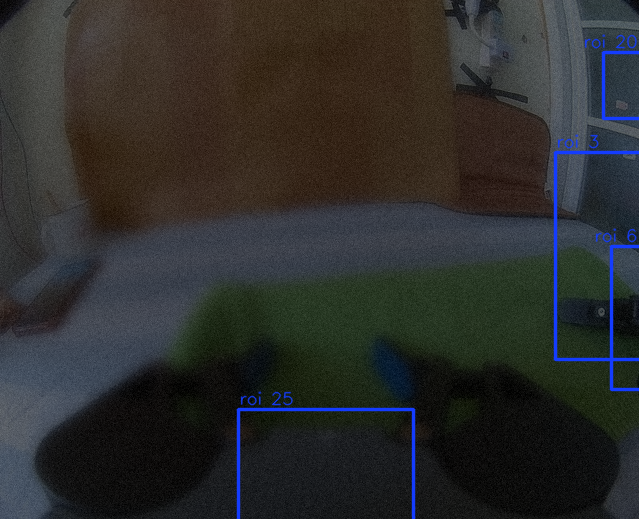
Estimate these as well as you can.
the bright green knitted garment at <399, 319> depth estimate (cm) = 17
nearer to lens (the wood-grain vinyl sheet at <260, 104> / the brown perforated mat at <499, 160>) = wood-grain vinyl sheet
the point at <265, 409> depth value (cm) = 13
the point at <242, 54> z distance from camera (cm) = 38
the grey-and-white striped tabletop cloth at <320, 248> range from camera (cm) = 34
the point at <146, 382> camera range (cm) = 8
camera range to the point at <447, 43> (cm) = 41
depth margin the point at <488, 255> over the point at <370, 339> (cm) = 16
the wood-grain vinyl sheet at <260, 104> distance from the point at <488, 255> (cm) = 41
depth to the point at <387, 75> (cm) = 44
